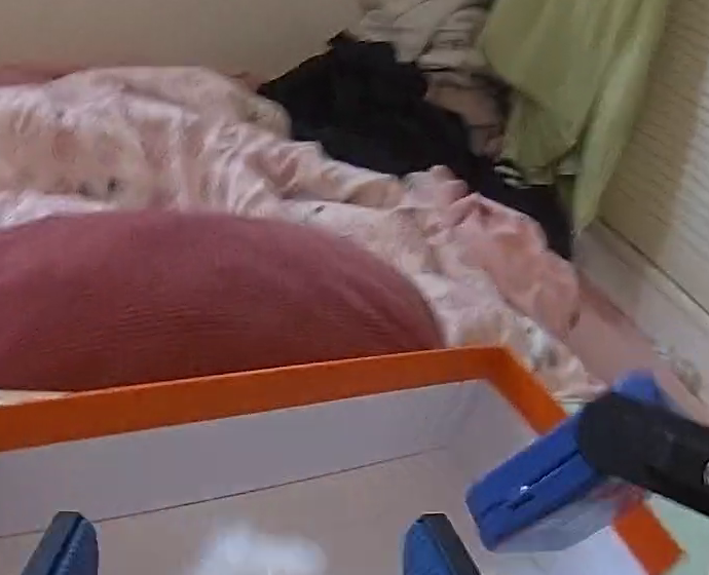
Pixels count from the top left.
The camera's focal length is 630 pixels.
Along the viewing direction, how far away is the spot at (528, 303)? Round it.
About 70 cm.
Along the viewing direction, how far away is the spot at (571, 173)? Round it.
About 114 cm.
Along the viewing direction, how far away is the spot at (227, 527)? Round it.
About 23 cm.
